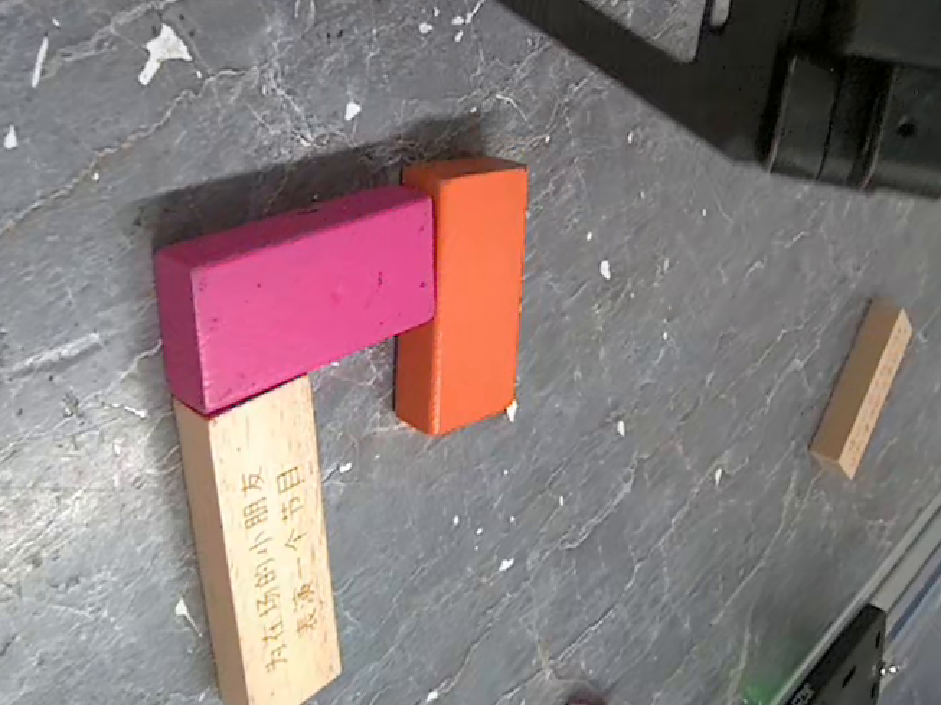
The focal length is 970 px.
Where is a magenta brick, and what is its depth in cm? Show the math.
Location: (303, 287)
Opposite edges: (163, 337), (434, 261)
Span in the image = sqrt((434 - 163)**2 + (337 - 261)**2) = 281 px
Actual span ~ 6.0 cm
Depth = focal length * actual span / span in the image = 970 * 6.0 / 281 = 20.7 cm
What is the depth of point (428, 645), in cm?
26.6
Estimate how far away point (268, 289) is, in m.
0.184
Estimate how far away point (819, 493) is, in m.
0.450
